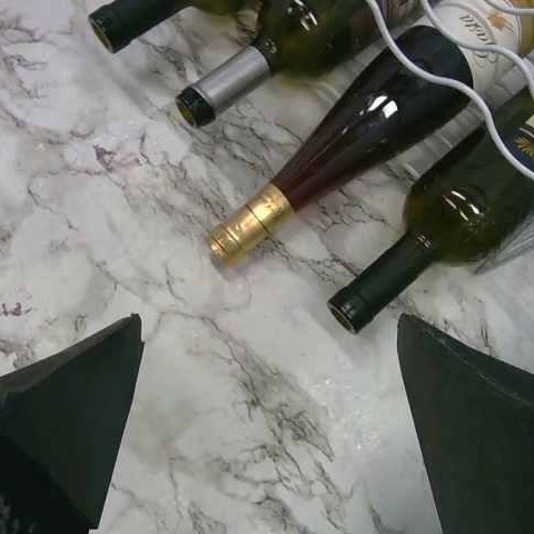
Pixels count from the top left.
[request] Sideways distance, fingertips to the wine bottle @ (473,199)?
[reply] 13.0 cm right.
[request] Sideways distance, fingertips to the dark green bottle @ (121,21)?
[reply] 11.2 cm left.
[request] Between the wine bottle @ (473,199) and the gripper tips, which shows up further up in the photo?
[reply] The wine bottle @ (473,199).
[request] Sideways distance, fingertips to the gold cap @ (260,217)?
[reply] 1.0 cm left.
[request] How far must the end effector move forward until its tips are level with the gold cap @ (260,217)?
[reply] 14.3 cm.
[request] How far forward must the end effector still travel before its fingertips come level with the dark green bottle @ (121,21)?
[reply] 26.1 cm.
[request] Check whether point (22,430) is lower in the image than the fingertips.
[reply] Yes.
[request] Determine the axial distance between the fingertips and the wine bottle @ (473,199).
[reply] 13.7 cm.
